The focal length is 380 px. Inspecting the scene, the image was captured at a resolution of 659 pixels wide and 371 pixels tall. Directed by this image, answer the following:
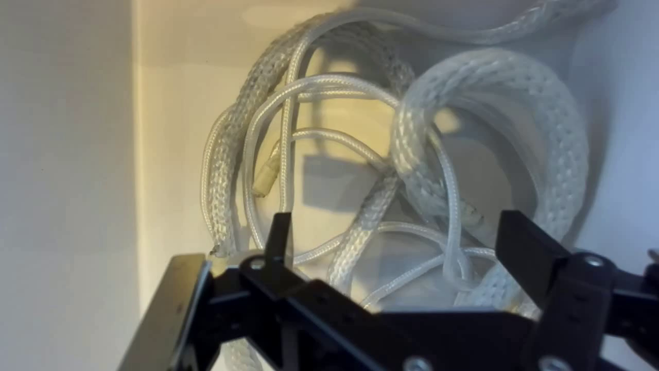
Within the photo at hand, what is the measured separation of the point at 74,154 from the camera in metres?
0.227

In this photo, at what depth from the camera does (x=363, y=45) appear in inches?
8.31

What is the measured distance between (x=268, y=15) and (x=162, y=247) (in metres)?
0.179

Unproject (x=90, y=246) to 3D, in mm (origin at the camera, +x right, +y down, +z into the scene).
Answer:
(-158, 40, 249)

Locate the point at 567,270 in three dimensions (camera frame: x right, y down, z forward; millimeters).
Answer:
(68, 24, 108)

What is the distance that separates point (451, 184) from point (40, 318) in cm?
24.6

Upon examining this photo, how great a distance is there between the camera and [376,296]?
24.7 centimetres

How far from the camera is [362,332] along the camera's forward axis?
3.12 inches

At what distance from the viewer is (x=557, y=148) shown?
174mm

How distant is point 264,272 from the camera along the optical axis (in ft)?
0.363

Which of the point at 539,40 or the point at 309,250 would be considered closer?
the point at 539,40

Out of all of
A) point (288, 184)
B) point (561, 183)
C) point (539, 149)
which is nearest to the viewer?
point (561, 183)

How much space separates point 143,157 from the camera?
267 mm

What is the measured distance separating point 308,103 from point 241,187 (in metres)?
0.072

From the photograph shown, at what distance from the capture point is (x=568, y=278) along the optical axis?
0.100m

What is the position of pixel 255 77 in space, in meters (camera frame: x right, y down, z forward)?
(-0.045, -0.066, 0.230)

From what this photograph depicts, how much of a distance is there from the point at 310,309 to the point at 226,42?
0.200m

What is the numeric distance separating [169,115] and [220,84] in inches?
1.72

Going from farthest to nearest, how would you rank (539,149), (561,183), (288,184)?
(288,184), (539,149), (561,183)

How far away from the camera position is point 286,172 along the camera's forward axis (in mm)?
237

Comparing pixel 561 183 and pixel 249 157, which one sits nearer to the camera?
pixel 561 183

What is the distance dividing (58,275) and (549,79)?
0.948ft

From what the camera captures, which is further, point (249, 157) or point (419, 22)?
point (249, 157)
